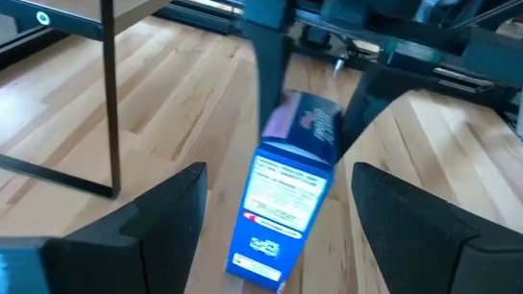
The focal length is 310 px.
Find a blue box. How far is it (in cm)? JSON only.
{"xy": [288, 183], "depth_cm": 16.7}
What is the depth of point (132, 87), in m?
0.39
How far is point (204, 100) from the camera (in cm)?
39.9
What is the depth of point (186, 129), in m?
0.35
